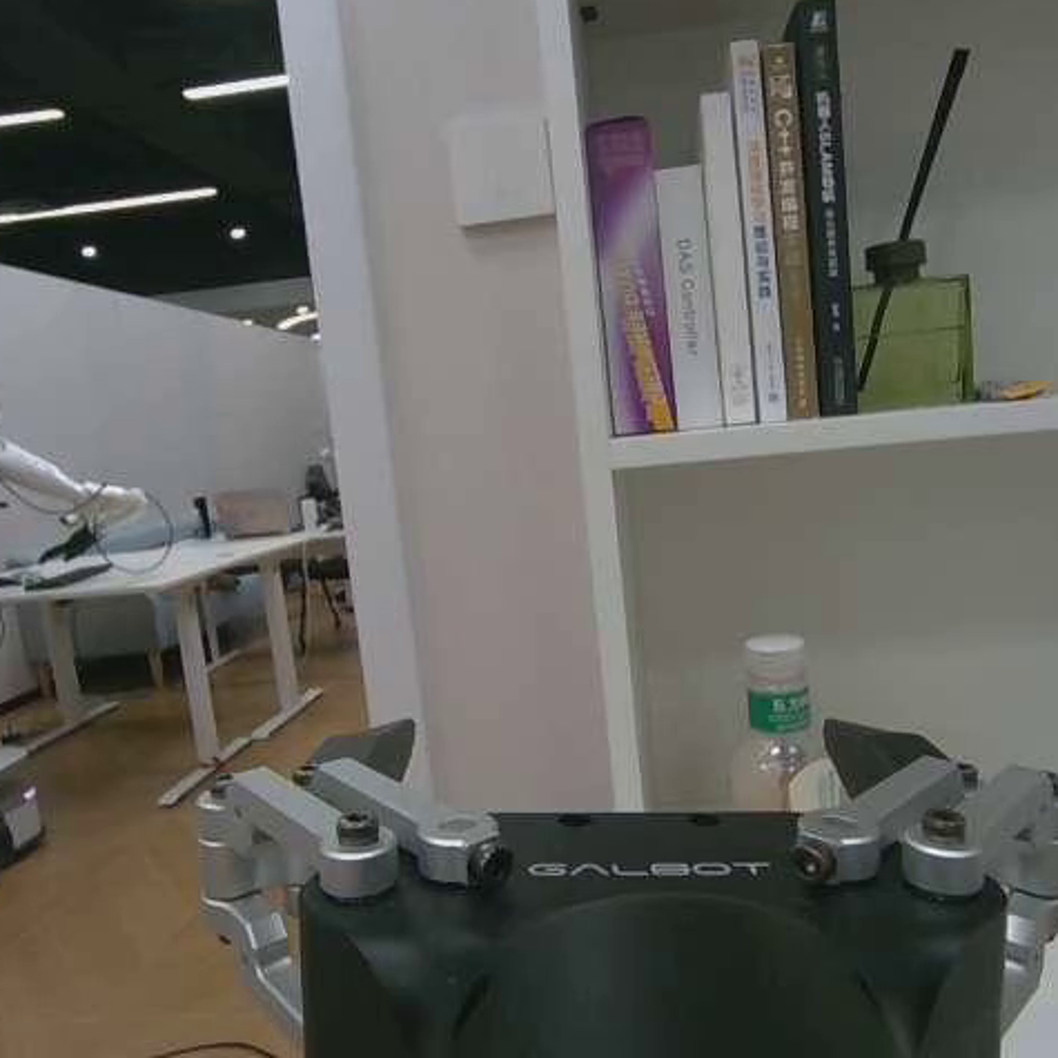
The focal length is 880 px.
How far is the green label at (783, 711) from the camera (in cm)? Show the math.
Physical size ~ 3.9 cm
Edge pixels: (749, 711), (809, 711)
Size in the image = 809 - 749 = 60 px
Depth = focal length * physical size / size in the image = 880 * 3.9 / 60 = 57.2 cm
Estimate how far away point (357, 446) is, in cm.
79.7
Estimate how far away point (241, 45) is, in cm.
547.9
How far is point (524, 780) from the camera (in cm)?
83.0
